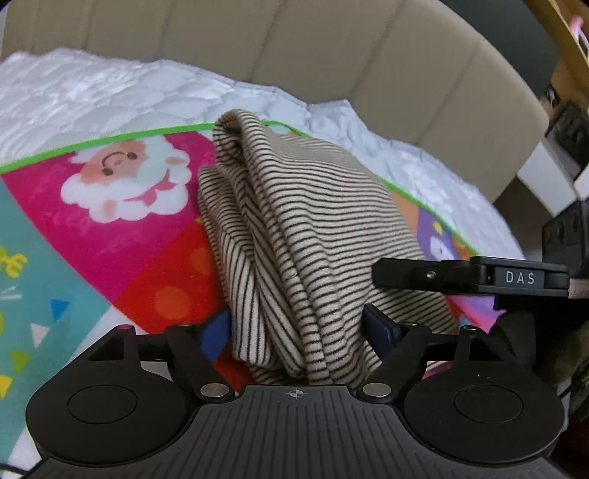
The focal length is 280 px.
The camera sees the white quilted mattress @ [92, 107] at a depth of 24.1 centimeters.
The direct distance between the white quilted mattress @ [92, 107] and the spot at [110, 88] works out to 6.3 centimeters.
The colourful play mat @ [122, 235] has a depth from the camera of 16.4 centimeters.
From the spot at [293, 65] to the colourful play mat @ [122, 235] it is 41.4 centimeters.
